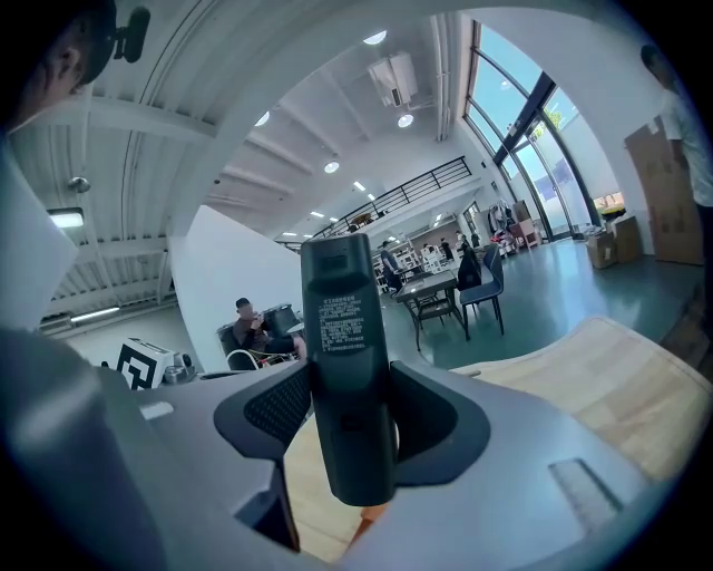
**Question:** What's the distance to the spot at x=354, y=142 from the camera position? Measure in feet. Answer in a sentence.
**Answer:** I'd say 16.6 feet.

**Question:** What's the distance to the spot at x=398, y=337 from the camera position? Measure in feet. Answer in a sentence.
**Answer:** I'd say 7.2 feet.

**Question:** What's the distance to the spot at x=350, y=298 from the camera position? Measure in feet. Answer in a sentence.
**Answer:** I'd say 0.3 feet.

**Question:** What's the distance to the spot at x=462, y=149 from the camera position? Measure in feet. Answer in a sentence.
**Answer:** I'd say 13.6 feet.

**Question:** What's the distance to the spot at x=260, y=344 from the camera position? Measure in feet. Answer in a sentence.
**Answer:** I'd say 5.8 feet.

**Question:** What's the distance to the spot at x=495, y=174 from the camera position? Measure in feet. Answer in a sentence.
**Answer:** I'd say 11.0 feet.

